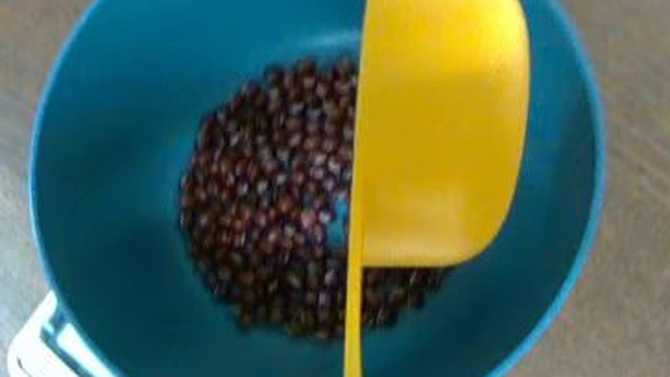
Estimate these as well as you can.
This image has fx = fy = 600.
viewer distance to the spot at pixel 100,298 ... 18.5cm.
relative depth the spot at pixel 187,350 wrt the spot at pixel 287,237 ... -3.2cm.
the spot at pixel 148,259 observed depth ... 21.6cm.
